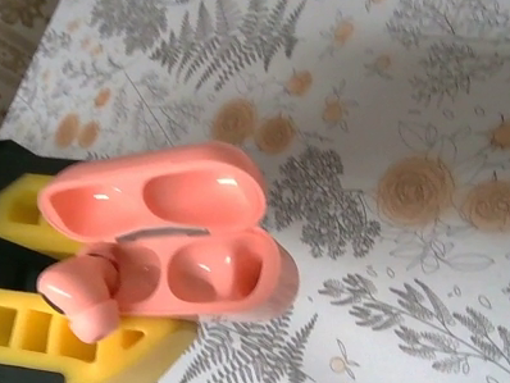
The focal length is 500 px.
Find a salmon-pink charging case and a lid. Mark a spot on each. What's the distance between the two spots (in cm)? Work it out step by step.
Salmon-pink charging case: pixel (233, 272), depth ≈ 12.1 cm
Lid: pixel (208, 186), depth ≈ 11.2 cm
Offset across the image ≈ 2.1 cm
Depth offset = 12.1 − 11.2 = 0.9 cm
Straight-line distance = √(offset across the image² + depth offset²) = √(2.1² + 0.9²) = 2.3 cm
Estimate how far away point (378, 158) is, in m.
0.29
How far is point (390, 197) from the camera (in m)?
0.28
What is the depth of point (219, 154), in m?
0.11
